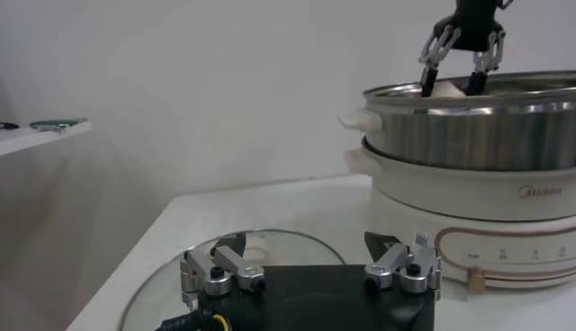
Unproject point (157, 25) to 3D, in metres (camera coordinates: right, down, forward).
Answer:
(-0.278, -0.299, 0.614)

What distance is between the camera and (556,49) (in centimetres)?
66.4

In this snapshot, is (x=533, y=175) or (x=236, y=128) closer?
(x=533, y=175)

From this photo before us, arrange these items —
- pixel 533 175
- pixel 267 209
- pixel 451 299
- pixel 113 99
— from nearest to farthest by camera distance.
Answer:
pixel 533 175
pixel 451 299
pixel 267 209
pixel 113 99

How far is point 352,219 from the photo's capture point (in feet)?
1.728

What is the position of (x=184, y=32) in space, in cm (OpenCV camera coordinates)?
(-22.4, -28.6, 62.1)

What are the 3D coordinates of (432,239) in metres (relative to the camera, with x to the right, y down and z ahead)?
(0.163, 0.082, 0.339)

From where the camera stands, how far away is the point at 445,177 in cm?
30.9

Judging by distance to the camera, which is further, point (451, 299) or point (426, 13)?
point (426, 13)

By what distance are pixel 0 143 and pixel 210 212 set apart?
0.339 m

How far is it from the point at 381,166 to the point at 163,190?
1.830ft

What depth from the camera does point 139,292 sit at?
398 mm

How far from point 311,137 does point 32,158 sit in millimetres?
658

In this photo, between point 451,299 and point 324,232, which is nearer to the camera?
point 451,299

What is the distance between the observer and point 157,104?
66.4 cm

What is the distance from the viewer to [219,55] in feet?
2.091

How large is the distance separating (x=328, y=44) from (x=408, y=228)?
44.5cm

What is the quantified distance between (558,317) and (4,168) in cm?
103.5

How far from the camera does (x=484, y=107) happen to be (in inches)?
10.57

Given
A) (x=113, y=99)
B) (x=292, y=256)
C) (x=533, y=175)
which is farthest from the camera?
(x=113, y=99)

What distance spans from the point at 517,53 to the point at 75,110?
1.008 metres

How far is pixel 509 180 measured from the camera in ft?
0.927

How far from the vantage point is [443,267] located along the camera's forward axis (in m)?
0.340
